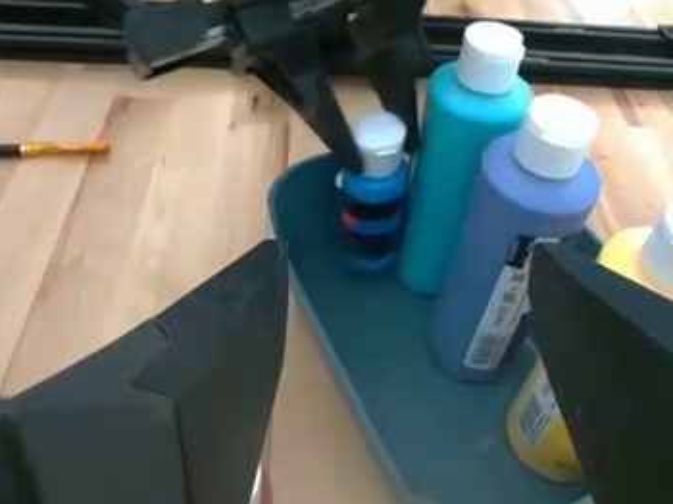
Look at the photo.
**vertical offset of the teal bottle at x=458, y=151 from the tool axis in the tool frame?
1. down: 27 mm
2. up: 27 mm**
1.

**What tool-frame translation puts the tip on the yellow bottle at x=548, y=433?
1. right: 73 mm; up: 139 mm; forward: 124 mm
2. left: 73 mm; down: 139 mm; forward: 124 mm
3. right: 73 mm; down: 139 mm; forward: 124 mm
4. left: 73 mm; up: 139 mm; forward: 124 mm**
3.

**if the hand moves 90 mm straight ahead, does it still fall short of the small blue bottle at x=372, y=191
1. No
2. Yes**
2.

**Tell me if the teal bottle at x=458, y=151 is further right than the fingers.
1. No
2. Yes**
2.

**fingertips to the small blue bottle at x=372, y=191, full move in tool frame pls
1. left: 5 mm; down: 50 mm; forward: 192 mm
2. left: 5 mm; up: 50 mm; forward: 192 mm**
1.

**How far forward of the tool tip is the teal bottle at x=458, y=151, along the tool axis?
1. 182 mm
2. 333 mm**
1.

